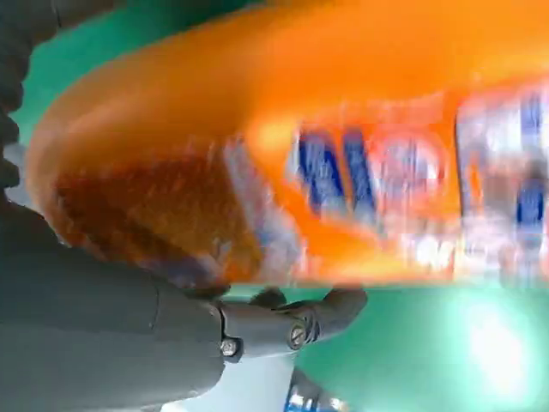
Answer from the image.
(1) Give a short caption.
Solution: Blurred orange package beside a robotic gripper
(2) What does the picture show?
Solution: A blurry orange package with blue and white markings is seen close up beside dark grey mechanical gripper parts, with a green surface behind.
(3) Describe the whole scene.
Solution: A large, blurry orange package with blue and white printed areas fills much of the upper view. Dark grey gripper parts with visible screws are at the left and below it. The background is mostly a green surface with a bright glare at the lower right.
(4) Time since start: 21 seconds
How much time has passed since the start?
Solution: 21 seconds have passed since the start.
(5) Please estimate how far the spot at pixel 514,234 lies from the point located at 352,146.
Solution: 0.041 meters
